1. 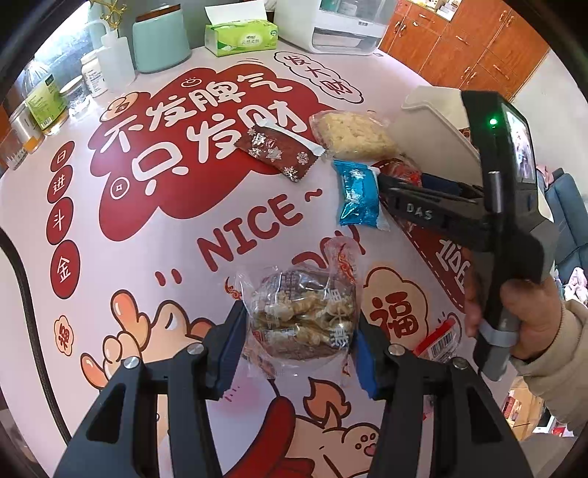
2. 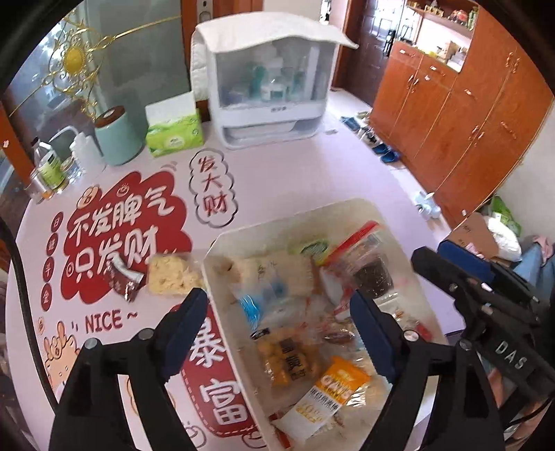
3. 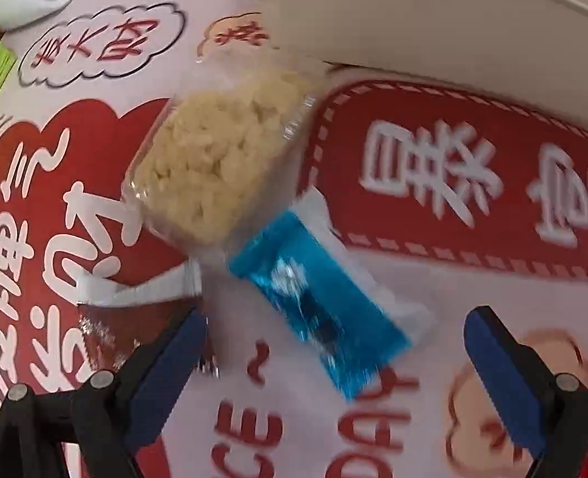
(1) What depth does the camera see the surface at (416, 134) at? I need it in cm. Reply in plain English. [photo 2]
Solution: Maybe 135.6 centimeters.
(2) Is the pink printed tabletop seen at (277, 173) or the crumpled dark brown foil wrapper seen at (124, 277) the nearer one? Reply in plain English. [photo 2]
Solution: Pretty sure it's the crumpled dark brown foil wrapper.
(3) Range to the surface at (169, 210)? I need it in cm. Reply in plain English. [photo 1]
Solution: It's 18.1 centimeters away.
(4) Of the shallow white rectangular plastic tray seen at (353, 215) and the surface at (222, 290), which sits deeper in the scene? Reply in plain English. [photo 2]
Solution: The shallow white rectangular plastic tray seen at (353, 215) is more distant.
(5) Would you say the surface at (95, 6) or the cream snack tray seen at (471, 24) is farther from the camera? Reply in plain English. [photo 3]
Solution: I think the surface at (95, 6).
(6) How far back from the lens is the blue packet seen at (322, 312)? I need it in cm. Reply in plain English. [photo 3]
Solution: 12.8 centimeters, roughly.
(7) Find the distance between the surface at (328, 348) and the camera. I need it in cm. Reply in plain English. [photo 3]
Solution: Looks like 12.7 centimeters.
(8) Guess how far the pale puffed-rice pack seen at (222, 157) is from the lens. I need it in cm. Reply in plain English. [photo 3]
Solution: Somewhere near 13.8 centimeters.
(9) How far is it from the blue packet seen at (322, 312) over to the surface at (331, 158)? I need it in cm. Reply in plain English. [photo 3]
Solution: ~7.5 centimeters
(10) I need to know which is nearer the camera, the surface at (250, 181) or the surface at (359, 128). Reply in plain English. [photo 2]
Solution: I'd say the surface at (250, 181).
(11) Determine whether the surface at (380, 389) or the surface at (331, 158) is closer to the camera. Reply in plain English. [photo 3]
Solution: I'd say the surface at (380, 389).
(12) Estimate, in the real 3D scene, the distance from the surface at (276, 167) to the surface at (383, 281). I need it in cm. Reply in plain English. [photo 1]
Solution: Estimated: 14.7 centimeters.
